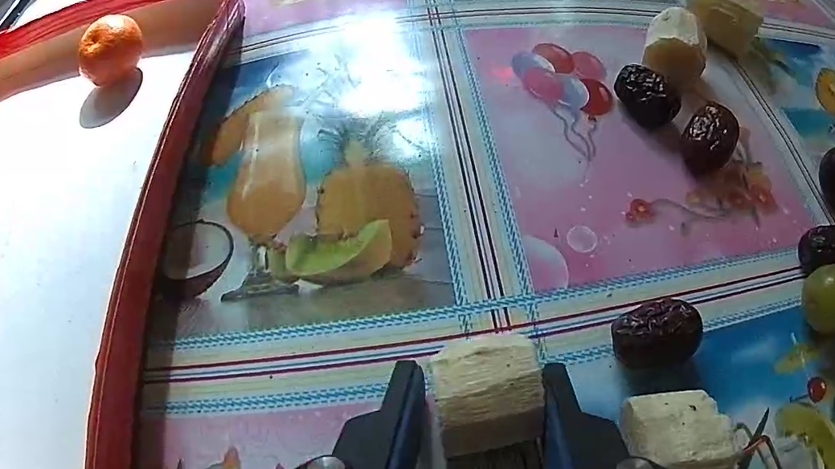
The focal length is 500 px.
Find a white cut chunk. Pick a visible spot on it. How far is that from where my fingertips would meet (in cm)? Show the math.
Where the fingertips would meet: pixel (480, 377), depth ≈ 13.1 cm
White cut chunk: pixel (488, 392), depth ≈ 10.5 cm
Ahead = object depth - fingertip depth = 10.5 - 13.1 = -2.6 cm
Right of the fingertips ≈ 0.2 cm
Down from the fingertips ≈ -0.3 cm
Total distance = √(ahead² + right² + down²) = √((-2.6)² + 0.2² + (-0.3)²) = 2.6 cm
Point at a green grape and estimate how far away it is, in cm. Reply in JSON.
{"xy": [832, 287], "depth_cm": 13.2}
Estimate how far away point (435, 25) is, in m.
0.21
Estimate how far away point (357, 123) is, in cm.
17.4
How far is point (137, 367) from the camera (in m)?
0.11
